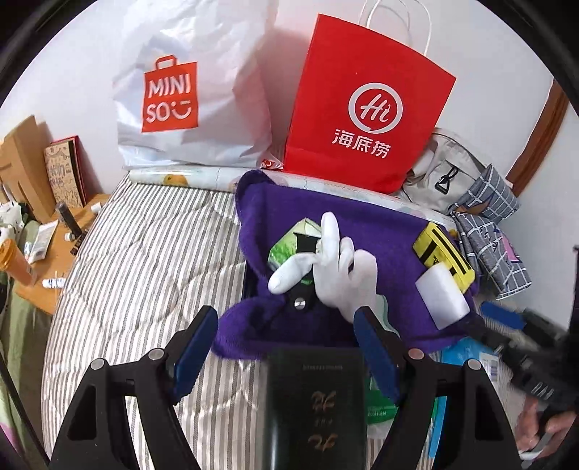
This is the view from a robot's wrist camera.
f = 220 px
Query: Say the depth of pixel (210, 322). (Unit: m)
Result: 0.103 m.
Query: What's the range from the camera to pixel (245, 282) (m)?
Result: 0.203 m.
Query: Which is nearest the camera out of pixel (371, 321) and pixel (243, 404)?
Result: Pixel (371, 321).
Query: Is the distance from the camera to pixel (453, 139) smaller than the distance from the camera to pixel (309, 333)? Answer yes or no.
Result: No.
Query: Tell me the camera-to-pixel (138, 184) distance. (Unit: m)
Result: 0.294 m.
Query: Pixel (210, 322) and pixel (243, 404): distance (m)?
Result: 0.125 m.
